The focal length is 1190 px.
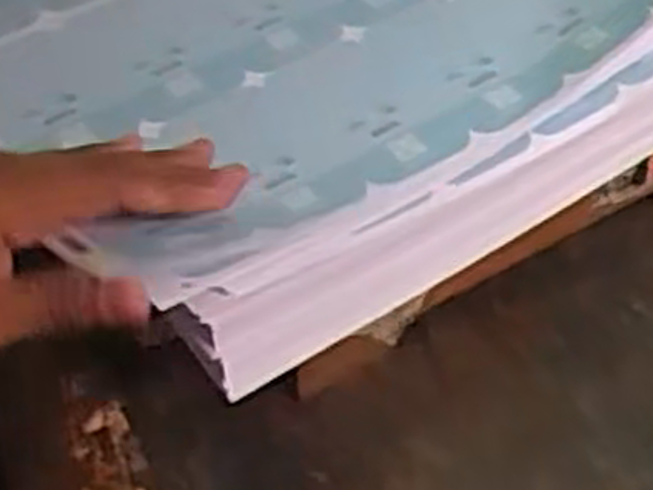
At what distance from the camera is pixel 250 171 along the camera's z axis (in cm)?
50.5

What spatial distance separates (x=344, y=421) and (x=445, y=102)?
23.1cm

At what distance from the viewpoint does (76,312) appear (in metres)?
0.437

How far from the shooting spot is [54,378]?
68.0cm

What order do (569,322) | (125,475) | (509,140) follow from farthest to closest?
(569,322) > (125,475) > (509,140)

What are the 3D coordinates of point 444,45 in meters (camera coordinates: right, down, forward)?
(0.055, -0.094, 0.555)

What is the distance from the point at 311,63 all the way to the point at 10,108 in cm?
13.9

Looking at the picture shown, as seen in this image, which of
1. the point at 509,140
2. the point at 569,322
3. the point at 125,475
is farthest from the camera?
the point at 569,322

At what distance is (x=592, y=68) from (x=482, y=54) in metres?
0.053

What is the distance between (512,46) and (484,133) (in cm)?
5.8

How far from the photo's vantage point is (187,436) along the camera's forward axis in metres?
0.670

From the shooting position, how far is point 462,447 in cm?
67.8

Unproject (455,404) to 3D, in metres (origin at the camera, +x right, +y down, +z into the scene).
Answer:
(0.075, 0.092, 0.696)

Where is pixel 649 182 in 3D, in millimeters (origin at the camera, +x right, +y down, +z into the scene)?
(200, -39, 731)

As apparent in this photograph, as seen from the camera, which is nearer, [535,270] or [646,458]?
[646,458]

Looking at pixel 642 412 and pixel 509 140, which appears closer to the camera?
pixel 509 140

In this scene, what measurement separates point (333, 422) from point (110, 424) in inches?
4.87

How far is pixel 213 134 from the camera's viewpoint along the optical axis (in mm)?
526

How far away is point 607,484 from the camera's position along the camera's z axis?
2.168ft

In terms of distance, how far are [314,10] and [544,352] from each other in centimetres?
26.4

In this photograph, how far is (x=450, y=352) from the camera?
720mm

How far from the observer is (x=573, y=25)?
55.7 centimetres

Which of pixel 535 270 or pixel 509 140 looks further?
pixel 535 270
